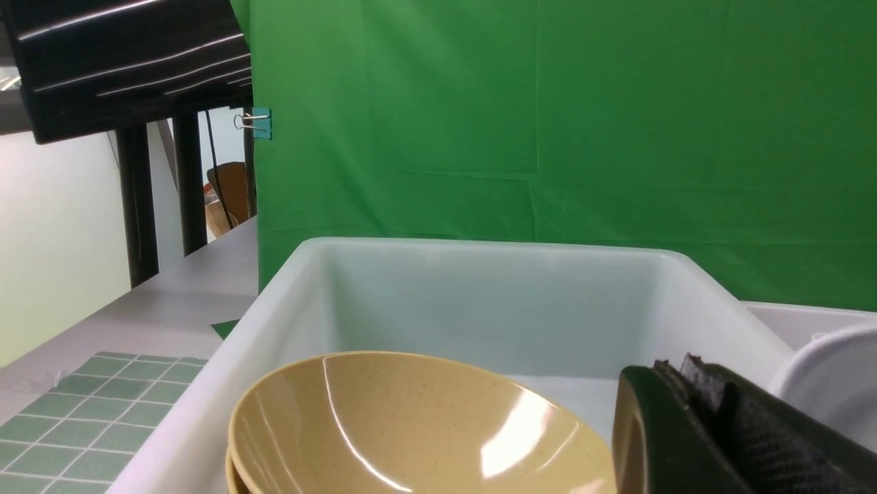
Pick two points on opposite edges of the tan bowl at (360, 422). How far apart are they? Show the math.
True span ≈ 21.4 cm
Edge pixels: (230, 422), (583, 422)
Apparent span = 583 - 230 = 353 px
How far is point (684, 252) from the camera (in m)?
0.679
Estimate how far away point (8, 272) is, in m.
1.480
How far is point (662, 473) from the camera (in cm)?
8.3
